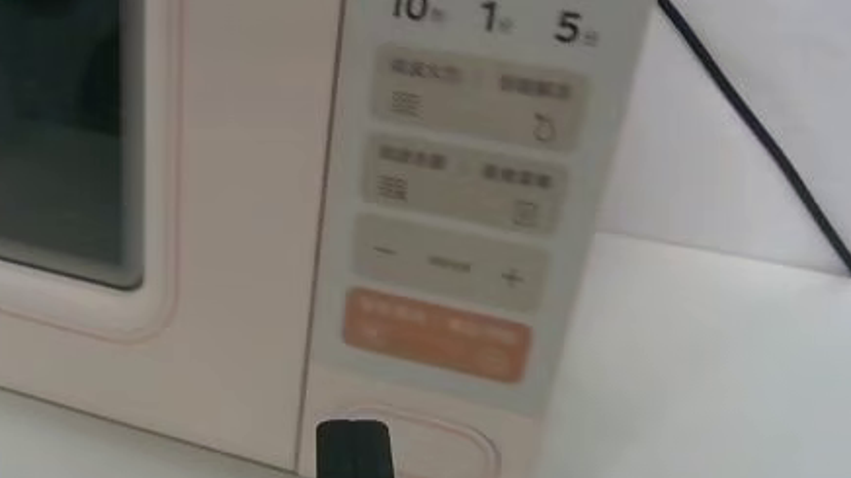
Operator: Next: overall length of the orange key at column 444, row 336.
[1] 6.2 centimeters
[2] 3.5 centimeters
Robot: 1
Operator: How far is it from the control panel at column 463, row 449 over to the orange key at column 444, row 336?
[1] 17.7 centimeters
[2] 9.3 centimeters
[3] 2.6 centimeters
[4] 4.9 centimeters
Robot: 4
